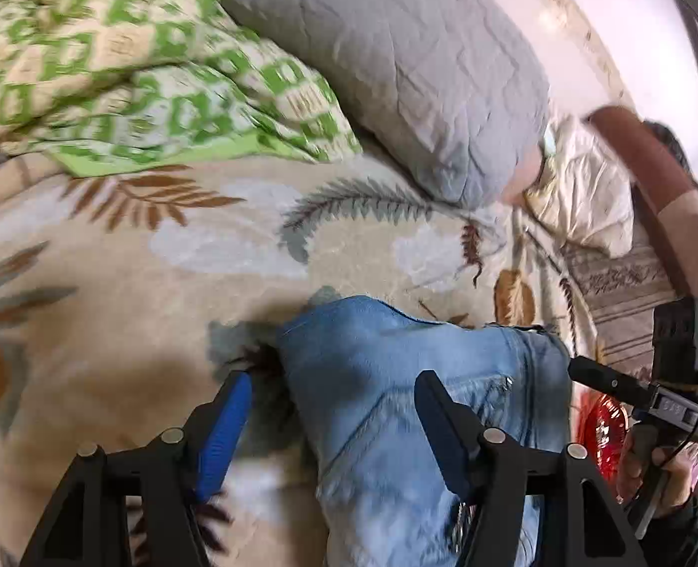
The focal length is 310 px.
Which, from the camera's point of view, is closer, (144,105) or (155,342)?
(155,342)

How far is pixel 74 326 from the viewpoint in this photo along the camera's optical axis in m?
0.12

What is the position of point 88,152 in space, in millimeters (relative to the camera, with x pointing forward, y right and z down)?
(159, -201, -107)

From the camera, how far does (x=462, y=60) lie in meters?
0.30

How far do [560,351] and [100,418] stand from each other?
0.32 meters

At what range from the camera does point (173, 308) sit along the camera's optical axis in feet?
0.55

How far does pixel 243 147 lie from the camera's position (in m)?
0.26

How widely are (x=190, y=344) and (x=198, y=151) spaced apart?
6.89 inches

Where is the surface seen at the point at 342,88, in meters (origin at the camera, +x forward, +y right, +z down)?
(0.302, -0.005, -0.225)

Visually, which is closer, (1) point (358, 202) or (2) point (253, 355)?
(2) point (253, 355)

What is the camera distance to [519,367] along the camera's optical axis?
187mm

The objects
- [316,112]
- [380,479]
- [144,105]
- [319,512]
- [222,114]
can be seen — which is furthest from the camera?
[316,112]

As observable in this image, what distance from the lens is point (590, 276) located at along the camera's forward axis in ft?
1.91

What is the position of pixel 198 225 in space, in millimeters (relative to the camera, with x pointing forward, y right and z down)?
(205, -111, -44)

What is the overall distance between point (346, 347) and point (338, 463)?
0.06 m

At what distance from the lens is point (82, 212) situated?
153 millimetres

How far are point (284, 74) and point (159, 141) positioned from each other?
14.9 centimetres

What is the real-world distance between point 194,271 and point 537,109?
22.04 inches

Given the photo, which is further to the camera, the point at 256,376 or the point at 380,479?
the point at 256,376

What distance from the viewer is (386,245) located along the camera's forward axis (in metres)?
0.30

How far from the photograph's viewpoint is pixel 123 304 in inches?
5.84

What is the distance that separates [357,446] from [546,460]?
0.278 ft

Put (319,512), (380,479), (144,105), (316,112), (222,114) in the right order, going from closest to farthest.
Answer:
1. (380,479)
2. (319,512)
3. (144,105)
4. (222,114)
5. (316,112)
